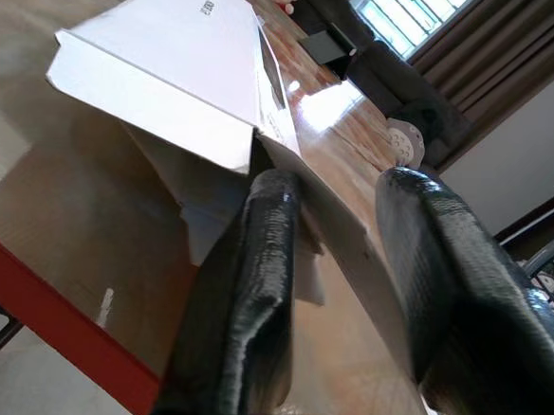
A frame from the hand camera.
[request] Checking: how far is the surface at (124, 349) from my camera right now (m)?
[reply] 0.087
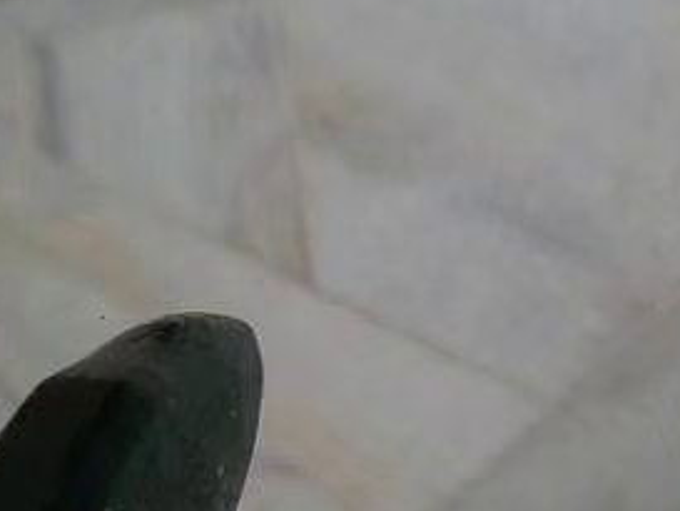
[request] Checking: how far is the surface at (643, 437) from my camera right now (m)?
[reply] 0.612
